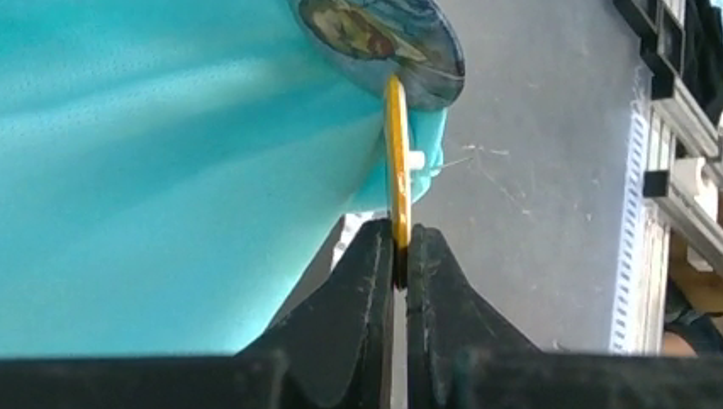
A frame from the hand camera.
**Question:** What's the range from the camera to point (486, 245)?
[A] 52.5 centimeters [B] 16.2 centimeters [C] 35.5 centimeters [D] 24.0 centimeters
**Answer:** A

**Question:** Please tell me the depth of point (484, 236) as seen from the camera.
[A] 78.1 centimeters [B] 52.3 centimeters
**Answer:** B

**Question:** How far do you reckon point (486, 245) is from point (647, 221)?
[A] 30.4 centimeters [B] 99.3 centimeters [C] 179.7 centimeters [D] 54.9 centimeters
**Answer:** A

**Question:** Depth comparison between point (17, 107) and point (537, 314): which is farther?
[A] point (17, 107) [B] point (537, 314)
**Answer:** B

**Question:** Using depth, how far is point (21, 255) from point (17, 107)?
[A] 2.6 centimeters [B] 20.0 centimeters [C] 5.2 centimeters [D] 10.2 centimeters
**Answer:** C

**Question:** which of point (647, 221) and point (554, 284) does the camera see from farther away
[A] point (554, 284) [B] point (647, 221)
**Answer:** B

